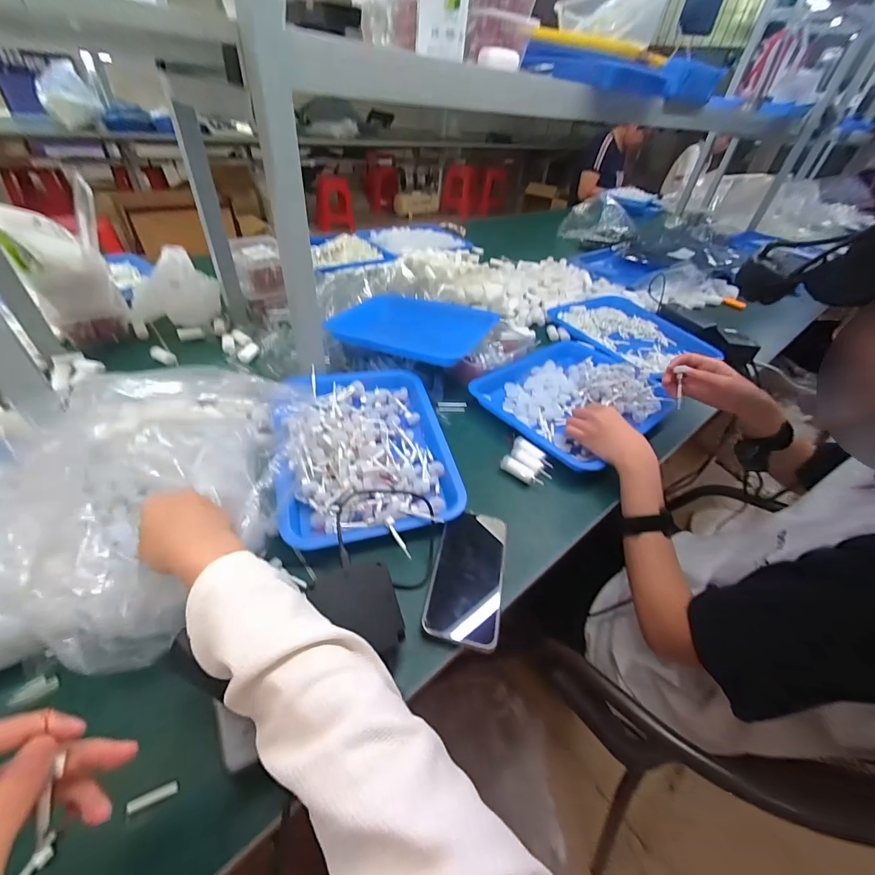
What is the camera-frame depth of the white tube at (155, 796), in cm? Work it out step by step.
Opposite edges: (124, 811), (178, 786)
Real size across the line of sight: about 4.4 cm
Apparent size = sqrt((178 - 124)^2 + (811 - 786)^2) = 60 px
Focal length: about 390 px
Depth = focal length * real size / apparent size = 390 * 4.4 / 60 = 28.6 cm
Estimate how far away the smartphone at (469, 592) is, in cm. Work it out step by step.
Opposite edges: (487, 516), (456, 645)
Real size across the line of sight: about 14.9 cm
Apparent size = sqrt((487 - 456)^2 + (645 - 516)^2) = 133 px
Depth = focal length * real size / apparent size = 390 * 14.9 / 133 = 43.7 cm
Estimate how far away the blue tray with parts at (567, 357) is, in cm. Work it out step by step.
Opposite edges: (477, 378), (603, 468)
Real size across the line of sight: about 28.0 cm
Apparent size = sqrt((603 - 477)^2 + (468 - 378)^2) = 155 px
Depth = focal length * real size / apparent size = 390 * 28.0 / 155 = 70.5 cm
